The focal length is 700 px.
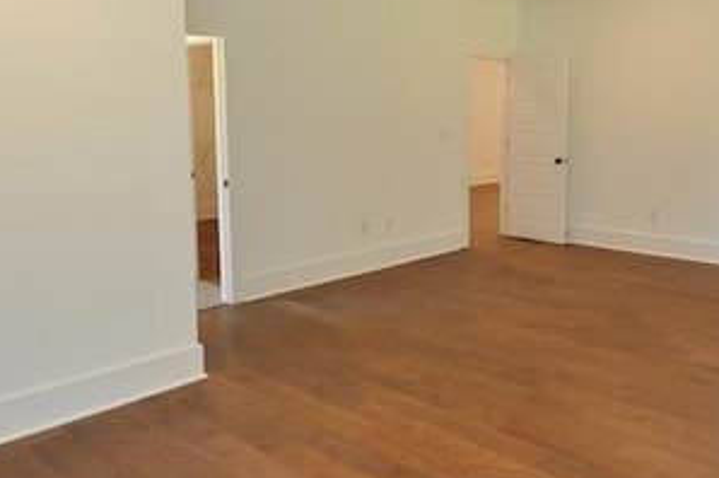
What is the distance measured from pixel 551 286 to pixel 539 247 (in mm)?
1532

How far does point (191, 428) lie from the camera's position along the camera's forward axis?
3.50 meters

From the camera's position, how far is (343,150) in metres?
6.00

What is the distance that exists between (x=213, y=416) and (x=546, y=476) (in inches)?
64.4

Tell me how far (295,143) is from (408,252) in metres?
1.67

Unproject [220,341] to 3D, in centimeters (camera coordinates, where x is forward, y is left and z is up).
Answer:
(468, 84, -62)

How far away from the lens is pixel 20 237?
3.40 m

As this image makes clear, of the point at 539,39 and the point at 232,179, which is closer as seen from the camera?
the point at 232,179

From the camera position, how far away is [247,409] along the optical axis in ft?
12.0

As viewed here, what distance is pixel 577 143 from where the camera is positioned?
7038mm

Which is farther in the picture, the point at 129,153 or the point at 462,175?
the point at 462,175

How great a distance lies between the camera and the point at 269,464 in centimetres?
311

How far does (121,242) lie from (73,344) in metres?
0.52

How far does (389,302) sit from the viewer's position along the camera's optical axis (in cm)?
537

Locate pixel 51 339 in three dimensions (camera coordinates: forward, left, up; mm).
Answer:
(3572, 1405, -443)

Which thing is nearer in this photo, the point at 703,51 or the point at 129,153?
the point at 129,153

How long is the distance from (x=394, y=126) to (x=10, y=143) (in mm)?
3606

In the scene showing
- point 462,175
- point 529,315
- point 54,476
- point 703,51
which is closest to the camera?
point 54,476

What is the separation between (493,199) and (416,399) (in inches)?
283

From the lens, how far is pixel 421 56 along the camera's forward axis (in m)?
6.45

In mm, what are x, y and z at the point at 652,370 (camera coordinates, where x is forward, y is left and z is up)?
(3808, -1654, -732)

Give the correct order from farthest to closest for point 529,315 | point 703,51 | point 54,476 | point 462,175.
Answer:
point 462,175
point 703,51
point 529,315
point 54,476

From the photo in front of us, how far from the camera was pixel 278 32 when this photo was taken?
5432 millimetres
